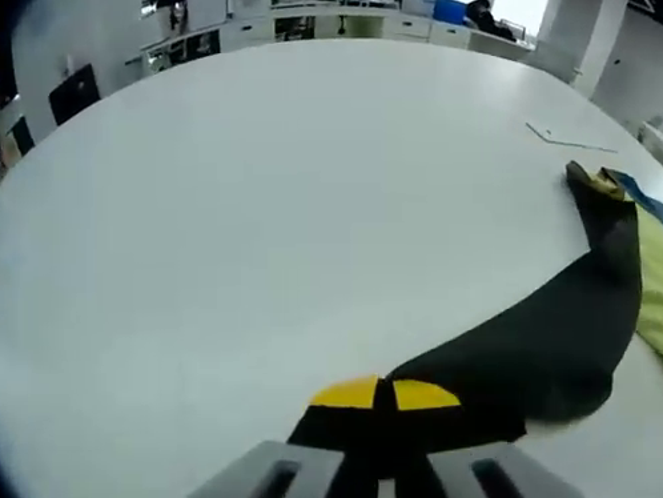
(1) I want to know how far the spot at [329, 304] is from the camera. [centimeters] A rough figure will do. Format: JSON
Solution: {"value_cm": 16}
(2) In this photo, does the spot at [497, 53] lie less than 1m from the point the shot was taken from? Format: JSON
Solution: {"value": false}
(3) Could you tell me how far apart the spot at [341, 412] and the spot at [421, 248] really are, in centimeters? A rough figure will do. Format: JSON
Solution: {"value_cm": 12}
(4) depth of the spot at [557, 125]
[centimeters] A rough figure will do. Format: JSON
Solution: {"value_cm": 34}
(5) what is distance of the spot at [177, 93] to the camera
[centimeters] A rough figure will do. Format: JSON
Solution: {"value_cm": 40}
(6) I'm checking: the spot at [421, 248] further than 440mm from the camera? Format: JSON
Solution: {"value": false}
